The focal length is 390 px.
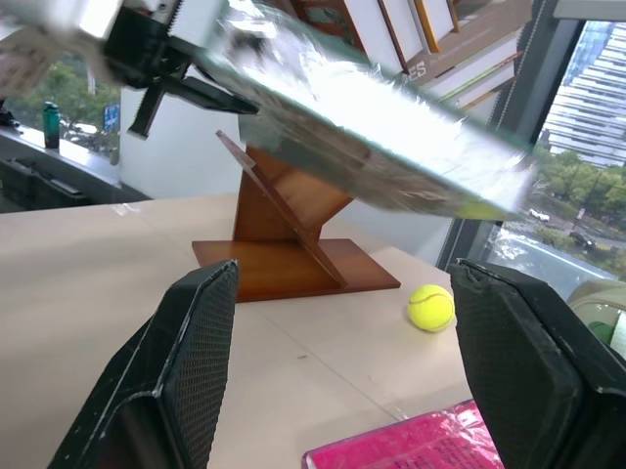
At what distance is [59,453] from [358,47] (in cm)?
34.4

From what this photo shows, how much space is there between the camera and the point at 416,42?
0.34 meters

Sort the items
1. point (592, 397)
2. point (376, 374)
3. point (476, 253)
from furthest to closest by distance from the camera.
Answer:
point (476, 253), point (376, 374), point (592, 397)

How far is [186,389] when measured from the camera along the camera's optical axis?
0.211 feet

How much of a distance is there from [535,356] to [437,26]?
352mm

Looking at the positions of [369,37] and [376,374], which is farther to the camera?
[376,374]

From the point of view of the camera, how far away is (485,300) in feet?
0.27

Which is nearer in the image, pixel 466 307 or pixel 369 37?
pixel 466 307

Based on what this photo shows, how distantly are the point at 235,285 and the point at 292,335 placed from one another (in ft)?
1.15

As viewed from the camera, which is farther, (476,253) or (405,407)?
(476,253)

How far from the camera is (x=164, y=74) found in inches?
10.00

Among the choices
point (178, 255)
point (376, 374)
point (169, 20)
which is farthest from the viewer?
point (178, 255)

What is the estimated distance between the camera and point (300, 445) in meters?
0.31

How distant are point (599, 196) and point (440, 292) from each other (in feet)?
1.88

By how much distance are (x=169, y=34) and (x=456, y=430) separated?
0.36 m

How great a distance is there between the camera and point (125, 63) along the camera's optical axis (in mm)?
231

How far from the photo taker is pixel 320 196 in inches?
20.58

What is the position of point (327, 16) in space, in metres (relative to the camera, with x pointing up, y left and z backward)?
(0.191, -0.017, -0.336)

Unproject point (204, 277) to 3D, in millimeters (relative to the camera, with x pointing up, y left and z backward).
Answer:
(-10, 23, -88)

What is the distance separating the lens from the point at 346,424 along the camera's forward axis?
1.101 ft

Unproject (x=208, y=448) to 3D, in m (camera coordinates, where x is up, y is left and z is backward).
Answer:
(-0.041, 0.019, -0.074)

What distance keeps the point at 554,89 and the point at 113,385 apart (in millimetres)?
897

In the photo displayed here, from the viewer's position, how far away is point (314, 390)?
14.54 inches
